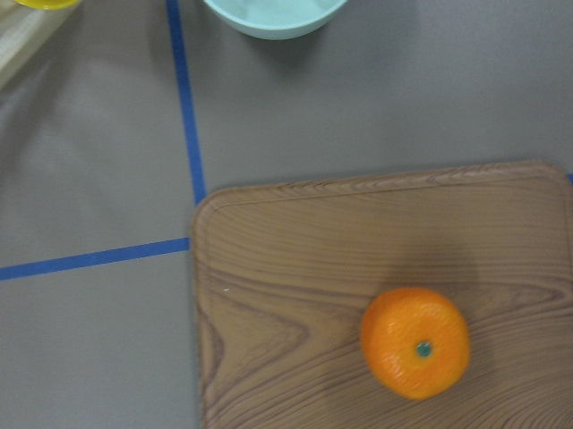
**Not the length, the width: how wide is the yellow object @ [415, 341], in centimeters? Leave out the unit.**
6.8

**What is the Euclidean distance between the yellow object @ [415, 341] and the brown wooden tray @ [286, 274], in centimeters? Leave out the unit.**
10.2

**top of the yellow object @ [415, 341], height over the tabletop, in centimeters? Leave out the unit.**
6.5

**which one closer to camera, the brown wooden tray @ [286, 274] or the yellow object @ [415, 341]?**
yellow object

